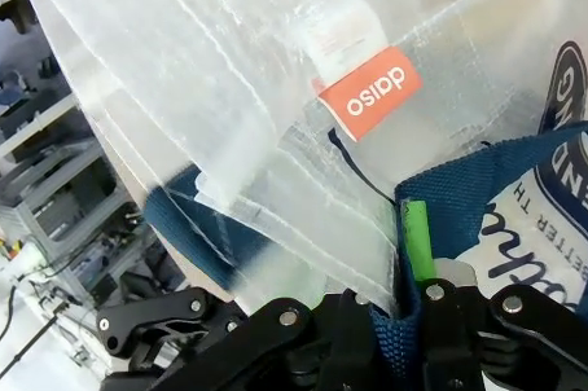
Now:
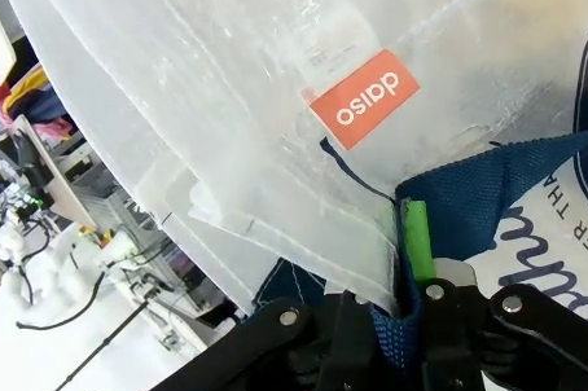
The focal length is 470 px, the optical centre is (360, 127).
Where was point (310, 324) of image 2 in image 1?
on the gripper
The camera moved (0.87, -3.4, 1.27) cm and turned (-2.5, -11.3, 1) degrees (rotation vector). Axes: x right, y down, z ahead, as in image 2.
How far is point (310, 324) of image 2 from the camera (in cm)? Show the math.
In image 1: it moves with the camera, so can't triangulate
Estimated depth ≈ 9.4 cm
